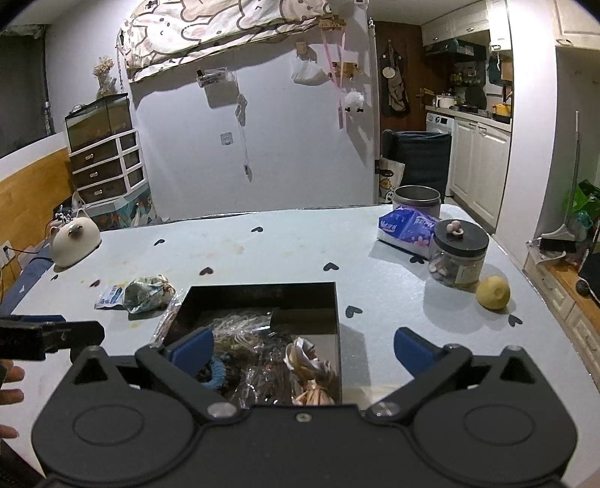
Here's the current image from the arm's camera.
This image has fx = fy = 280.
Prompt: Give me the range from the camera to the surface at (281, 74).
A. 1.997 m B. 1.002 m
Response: B. 1.002 m

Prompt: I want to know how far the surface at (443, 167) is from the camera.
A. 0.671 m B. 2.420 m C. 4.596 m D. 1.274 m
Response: D. 1.274 m

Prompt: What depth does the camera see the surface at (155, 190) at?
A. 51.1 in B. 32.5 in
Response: A. 51.1 in

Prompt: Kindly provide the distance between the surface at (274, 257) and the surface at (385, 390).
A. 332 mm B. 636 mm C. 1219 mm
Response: A. 332 mm

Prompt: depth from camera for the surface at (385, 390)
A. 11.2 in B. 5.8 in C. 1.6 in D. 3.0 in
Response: A. 11.2 in

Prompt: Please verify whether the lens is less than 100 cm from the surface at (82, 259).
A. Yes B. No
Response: A. Yes

